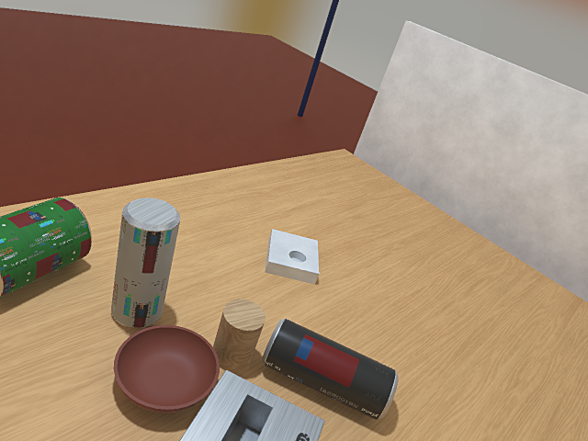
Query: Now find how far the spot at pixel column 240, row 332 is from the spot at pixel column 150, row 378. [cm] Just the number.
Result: 9.4
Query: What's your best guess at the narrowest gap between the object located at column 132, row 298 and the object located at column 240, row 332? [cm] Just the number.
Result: 6.6
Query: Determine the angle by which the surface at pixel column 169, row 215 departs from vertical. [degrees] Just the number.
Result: 89
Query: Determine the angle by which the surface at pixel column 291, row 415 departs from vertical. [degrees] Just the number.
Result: 90
